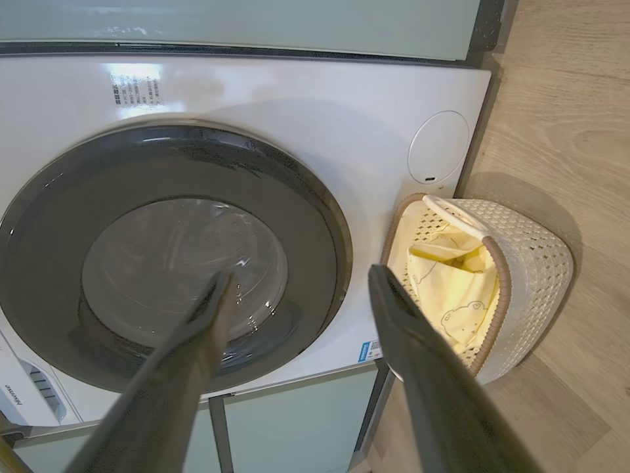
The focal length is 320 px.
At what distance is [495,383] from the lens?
0.572 m

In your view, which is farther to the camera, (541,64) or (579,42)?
(541,64)

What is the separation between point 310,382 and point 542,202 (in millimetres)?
570

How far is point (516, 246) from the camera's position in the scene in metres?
0.382

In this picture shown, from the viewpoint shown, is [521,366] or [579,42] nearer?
[579,42]

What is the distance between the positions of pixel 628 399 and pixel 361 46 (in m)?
0.537

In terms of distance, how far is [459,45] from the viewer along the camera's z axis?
1.439ft

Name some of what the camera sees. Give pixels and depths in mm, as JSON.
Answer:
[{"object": "door", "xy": [174, 263], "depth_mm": 478}, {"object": "basket", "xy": [533, 263], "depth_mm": 382}]

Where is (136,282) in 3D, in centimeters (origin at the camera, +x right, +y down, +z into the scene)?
(-27.1, 7.1, 47.1)

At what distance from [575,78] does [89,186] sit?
599 millimetres

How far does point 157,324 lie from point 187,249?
151mm

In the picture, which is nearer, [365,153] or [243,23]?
[243,23]

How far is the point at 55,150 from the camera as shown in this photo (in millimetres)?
339

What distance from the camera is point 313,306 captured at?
0.552 meters

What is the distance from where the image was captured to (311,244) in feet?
1.586

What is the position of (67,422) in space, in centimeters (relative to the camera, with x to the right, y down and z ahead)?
(-44.4, 33.5, 54.0)

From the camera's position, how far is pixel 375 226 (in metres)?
0.551

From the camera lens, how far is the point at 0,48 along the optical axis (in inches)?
11.09
